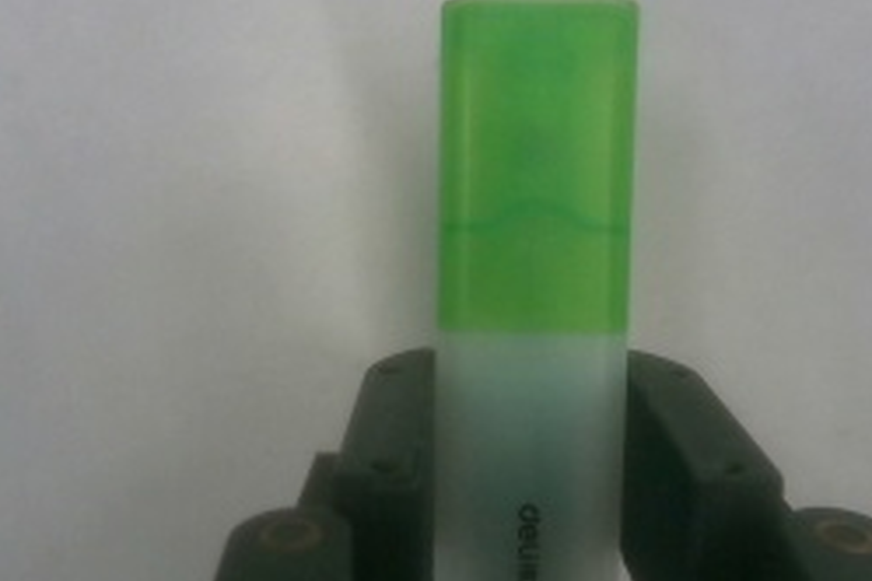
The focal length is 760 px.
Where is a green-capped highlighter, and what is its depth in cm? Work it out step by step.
Location: (534, 253)
Opposite edges: (440, 385), (625, 388)
Span in pixels = sqrt((625 - 440)^2 + (388 - 385)^2) = 185 px
Actual span ≈ 1.9 cm
Depth = focal length * actual span / span in pixels = 760 * 1.9 / 185 = 7.8 cm
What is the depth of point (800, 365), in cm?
13.0
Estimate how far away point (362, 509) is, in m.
0.068
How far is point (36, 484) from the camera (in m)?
0.123
